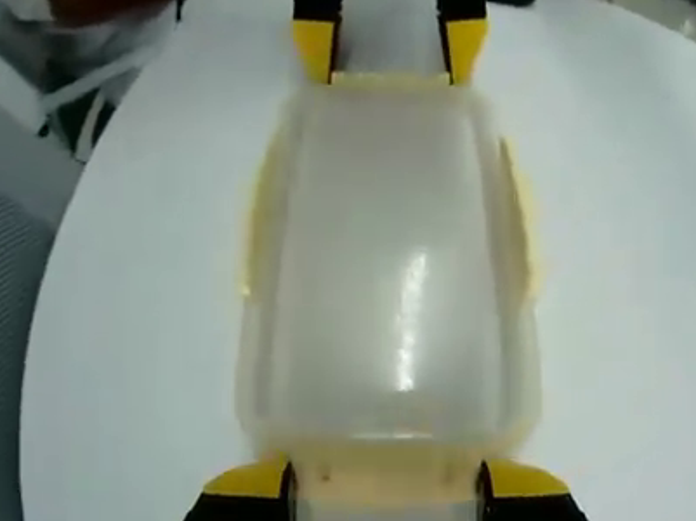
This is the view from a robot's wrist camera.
Question: the depth at the spot at <280, 35>? No need to be exact.
Answer: It's 23 cm away.

Question: Which of the two, the spot at <599, 231> or the spot at <505, 402>, is further from the camera?
Answer: The spot at <599, 231>, I'd say.

Question: Which lies at a shorter distance from the camera: the spot at <445, 393> or the spot at <256, 181>?
Answer: Going with the spot at <445, 393>.

